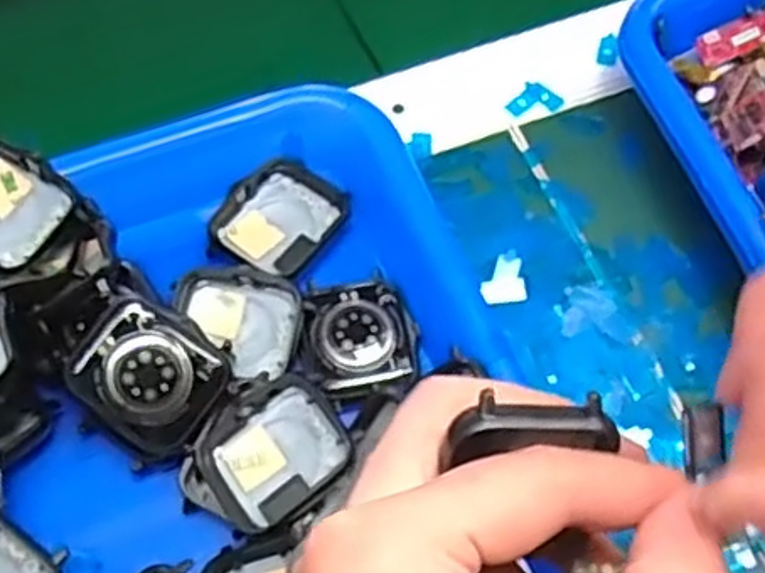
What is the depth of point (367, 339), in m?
0.321
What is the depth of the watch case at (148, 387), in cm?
29.6
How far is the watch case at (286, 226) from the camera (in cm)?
34.3
